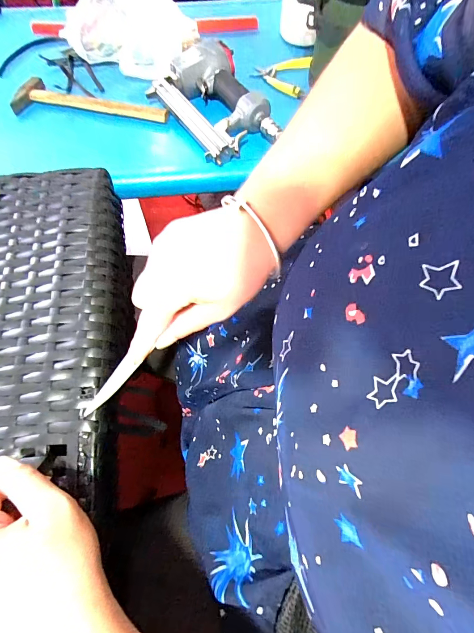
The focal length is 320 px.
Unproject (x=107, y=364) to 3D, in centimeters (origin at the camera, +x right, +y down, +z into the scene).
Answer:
(-11.7, 4.4, 28.6)

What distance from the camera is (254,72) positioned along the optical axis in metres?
0.657

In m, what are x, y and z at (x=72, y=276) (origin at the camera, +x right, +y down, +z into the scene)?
(-0.161, -0.039, 0.312)

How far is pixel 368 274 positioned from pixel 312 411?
2.78 inches

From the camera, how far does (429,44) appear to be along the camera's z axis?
0.643 feet

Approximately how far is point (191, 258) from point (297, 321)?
10.4cm

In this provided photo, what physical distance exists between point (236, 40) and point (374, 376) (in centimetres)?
90.1

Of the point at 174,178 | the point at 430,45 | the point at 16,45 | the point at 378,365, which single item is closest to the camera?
the point at 378,365

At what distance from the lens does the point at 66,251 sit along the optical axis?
1.071ft

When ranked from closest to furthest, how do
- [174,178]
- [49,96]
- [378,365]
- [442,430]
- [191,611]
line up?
[442,430], [378,365], [191,611], [174,178], [49,96]

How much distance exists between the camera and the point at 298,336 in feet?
0.578

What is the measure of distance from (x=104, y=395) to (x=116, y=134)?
1.736 feet

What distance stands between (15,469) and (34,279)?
0.178 meters

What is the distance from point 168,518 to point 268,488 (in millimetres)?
142

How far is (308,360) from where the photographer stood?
16.6 centimetres

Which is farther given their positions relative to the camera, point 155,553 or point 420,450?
point 155,553

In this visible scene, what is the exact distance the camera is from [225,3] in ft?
2.565

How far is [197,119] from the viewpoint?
53.0cm

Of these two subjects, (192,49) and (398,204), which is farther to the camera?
(192,49)

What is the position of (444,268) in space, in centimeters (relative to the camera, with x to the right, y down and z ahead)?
(8.4, -1.9, 12.9)

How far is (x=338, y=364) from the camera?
154mm

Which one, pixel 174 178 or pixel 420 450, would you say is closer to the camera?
pixel 420 450

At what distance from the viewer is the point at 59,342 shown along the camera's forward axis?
11.27 inches
